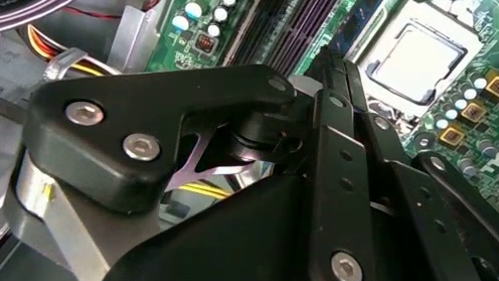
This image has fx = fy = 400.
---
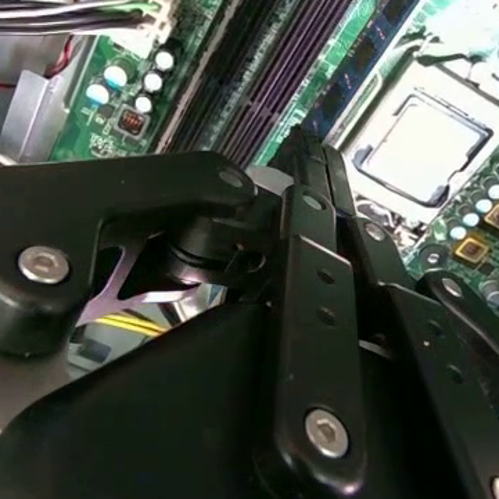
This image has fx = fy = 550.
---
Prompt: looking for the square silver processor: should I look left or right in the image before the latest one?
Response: Right

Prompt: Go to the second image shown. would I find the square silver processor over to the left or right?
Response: Right

